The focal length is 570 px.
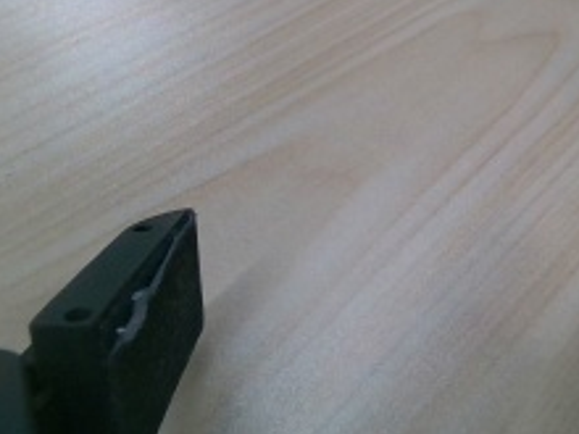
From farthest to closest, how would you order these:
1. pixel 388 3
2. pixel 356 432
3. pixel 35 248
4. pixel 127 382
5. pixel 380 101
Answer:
pixel 388 3, pixel 380 101, pixel 35 248, pixel 356 432, pixel 127 382

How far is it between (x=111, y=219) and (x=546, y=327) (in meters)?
0.095

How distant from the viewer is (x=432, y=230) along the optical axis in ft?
0.413

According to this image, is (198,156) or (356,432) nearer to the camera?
(356,432)

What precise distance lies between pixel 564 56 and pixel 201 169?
0.107m

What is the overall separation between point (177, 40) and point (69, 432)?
116 millimetres

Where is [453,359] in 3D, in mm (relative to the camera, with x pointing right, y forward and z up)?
(33, 110, -28)

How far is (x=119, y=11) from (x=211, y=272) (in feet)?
0.288

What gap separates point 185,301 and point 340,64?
0.089m

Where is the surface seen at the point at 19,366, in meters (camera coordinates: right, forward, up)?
(-0.030, 0.067, -0.017)

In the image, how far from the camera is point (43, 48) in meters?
0.156

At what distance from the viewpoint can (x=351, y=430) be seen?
0.104 m

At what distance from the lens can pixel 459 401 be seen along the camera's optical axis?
0.106 meters

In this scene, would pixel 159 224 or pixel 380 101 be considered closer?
pixel 159 224

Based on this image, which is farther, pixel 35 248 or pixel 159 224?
pixel 35 248

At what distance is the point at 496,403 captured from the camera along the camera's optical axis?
0.106 meters

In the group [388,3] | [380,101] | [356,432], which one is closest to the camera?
[356,432]

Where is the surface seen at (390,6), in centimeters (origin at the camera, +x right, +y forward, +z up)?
(3.0, 16.6, 6.3)

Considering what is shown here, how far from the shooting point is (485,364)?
110 millimetres

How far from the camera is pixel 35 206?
13.0cm

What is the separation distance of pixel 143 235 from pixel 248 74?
0.076 meters

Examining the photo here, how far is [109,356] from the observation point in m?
0.067

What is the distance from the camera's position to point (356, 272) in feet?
0.396
